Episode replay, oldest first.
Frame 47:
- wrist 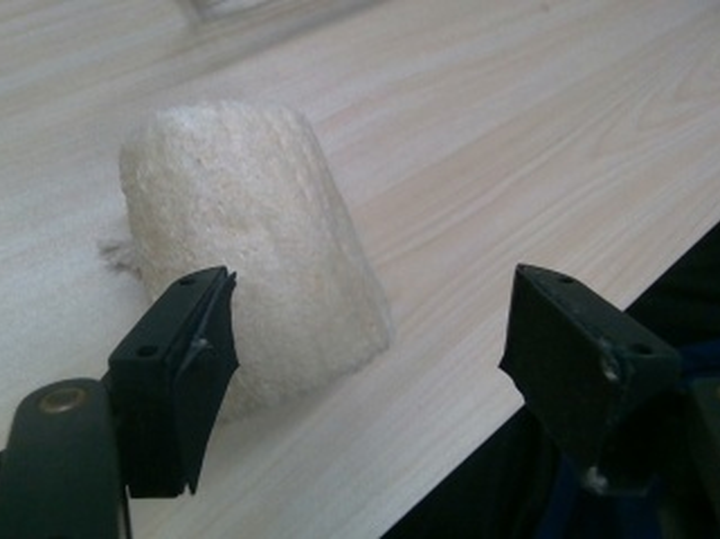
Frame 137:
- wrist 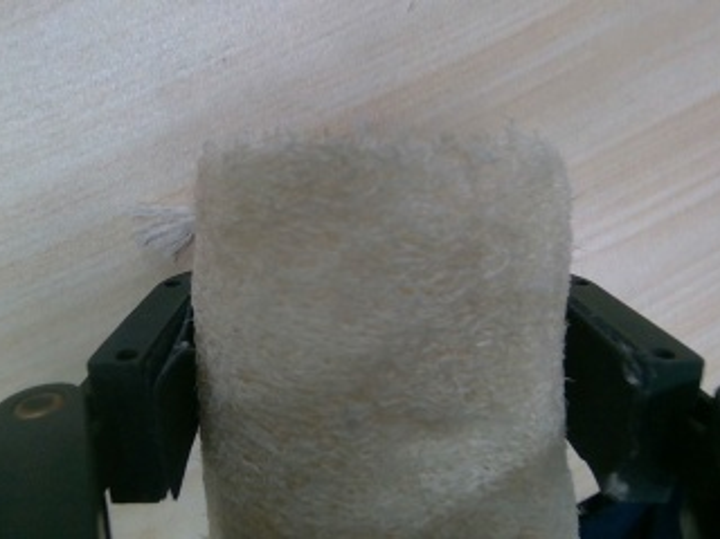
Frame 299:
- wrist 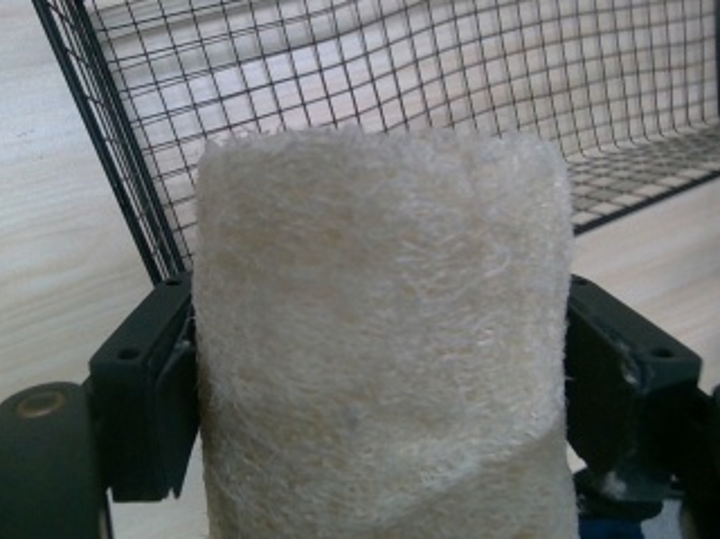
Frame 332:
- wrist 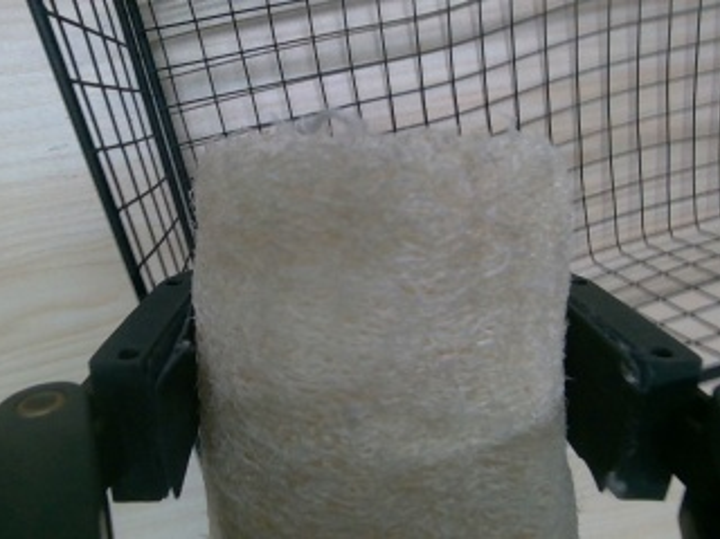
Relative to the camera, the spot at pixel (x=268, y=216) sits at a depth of 6.4 cm.
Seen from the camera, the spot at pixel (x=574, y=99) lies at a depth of 20.4 cm.
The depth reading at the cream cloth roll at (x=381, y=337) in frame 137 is 6.4 cm.
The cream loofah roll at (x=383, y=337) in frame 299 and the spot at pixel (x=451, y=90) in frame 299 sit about 23.2 cm from each other.
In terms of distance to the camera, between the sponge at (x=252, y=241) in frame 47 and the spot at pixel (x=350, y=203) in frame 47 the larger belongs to the spot at pixel (x=350, y=203) in frame 47.
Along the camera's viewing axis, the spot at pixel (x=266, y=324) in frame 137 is 6.5 cm out.
